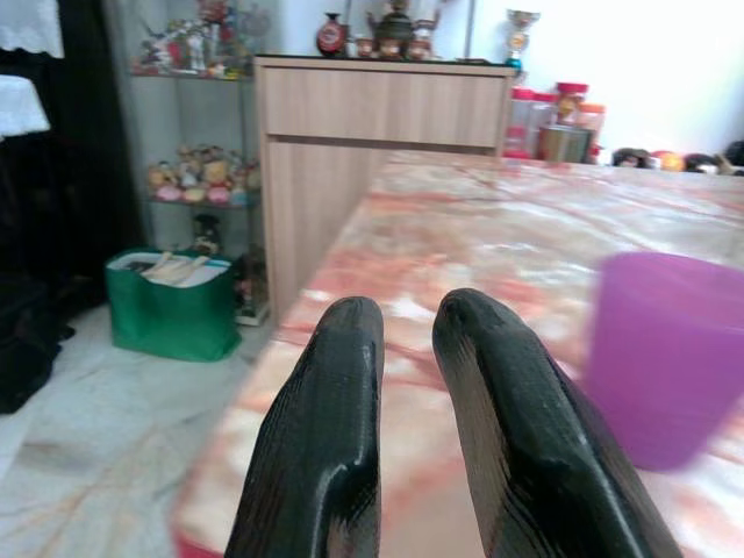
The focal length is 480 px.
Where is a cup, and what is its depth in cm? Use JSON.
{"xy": [680, 378], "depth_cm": 18.2}
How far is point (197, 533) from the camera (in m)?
0.17
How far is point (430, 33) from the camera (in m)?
1.28
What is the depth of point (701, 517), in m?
0.19
